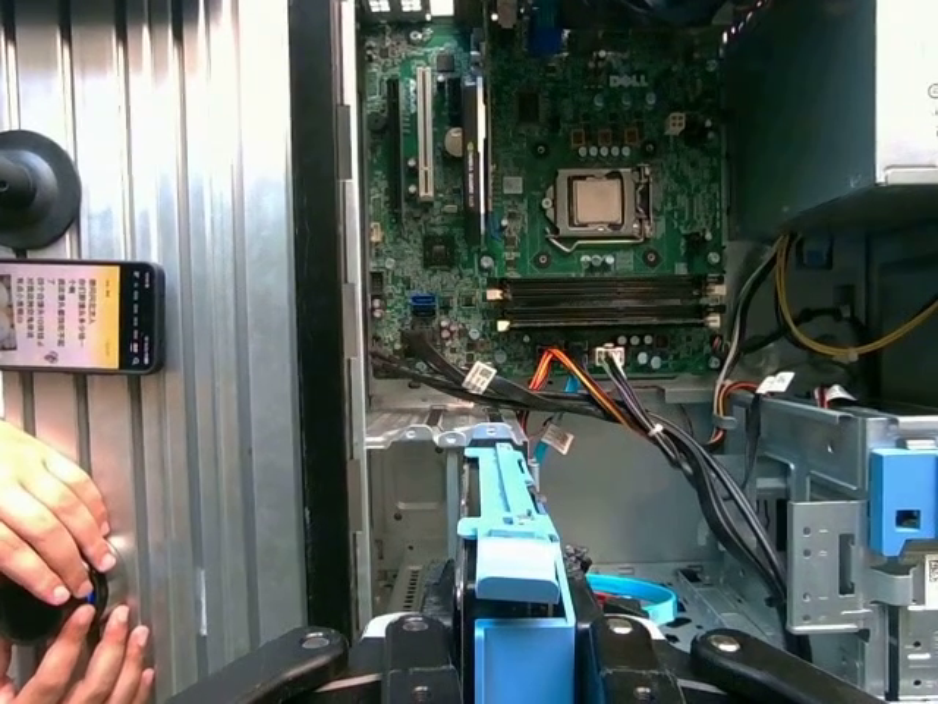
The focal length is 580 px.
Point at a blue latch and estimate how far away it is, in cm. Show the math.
Location: (516, 536)
Endpoints: (458, 534), (549, 519)
Size in pixels = √((549 − 458)² + (534 − 519)²) = 92 px
Physical size ≈ 2.3 cm
Distance = focal length × physical size ÷ size in pixels = 580 × 2.3 ÷ 92 = 14.5 cm
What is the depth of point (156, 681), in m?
0.427
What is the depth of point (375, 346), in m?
0.391
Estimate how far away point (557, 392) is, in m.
0.352
